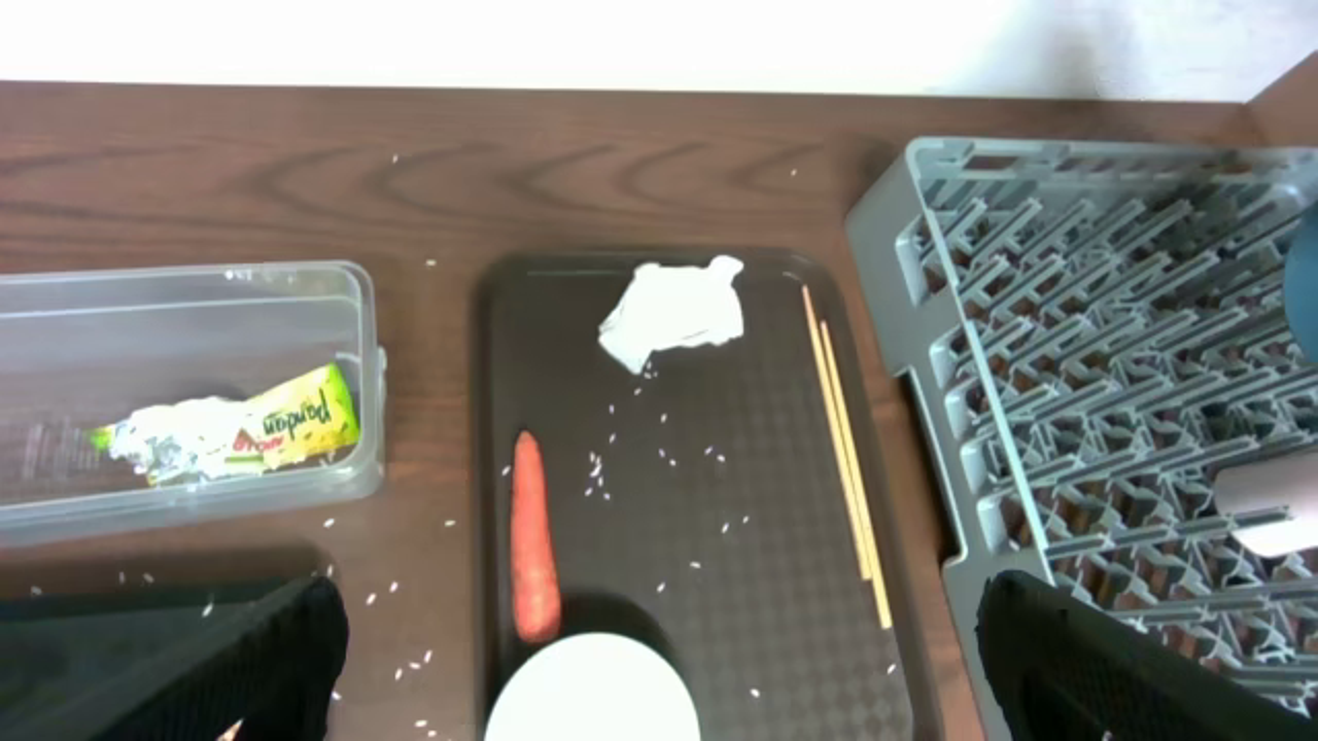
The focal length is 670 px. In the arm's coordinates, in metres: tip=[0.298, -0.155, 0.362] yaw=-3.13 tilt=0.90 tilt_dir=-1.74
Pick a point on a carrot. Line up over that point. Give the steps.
Carrot: at (538, 606)
Going straight down, the gripper lands at: (536, 656)
Error right in the picture: about -0.001 m
Error up in the picture: about 0.029 m
Picture right, in the arm's axes = (cos(yaw), sin(yaw)) = (cos(-3.13), sin(-3.13)) = (-1.000, -0.012)
Picture up, in the arm's axes = (-sin(yaw), cos(yaw)) = (0.012, -1.000)
Move = error right * picture right + error up * picture up = -0.001 * (-1.000, -0.012) + 0.029 * (0.012, -1.000) = (0.001, -0.029) m
New position = tip + move = (0.298, -0.155) + (0.001, -0.029) = (0.299, -0.184) m
Length of the move = sqrt(0.001^2 + (-0.029)^2) = 0.029 m
Lined up before moving (within 0.02 m)? 0.029 >= 0.02, so no
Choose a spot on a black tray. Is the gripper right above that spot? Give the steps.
Black tray: at (762, 620)
Going straight down, the gripper lands at: (536, 656)
Error right in the picture: about 0.152 m
Error up in the picture: about 0.025 m
Picture right, in the arm's axes = (cos(yaw), sin(yaw)) = (cos(-3.13), sin(-3.13)) = (-1.000, -0.012)
Picture up, in the arm's axes = (-sin(yaw), cos(yaw)) = (0.012, -1.000)
Move = error right * picture right + error up * picture up = 0.152 * (-1.000, -0.012) + 0.025 * (0.012, -1.000) = (-0.152, -0.027) m
New position = tip + move = (0.298, -0.155) + (-0.152, -0.027) = (0.146, -0.182) m
Length of the move = sqrt((-0.152)^2 + (-0.027)^2) = 0.154 m
Lined up (within 0.02 m)? 0.154 >= 0.02, so no
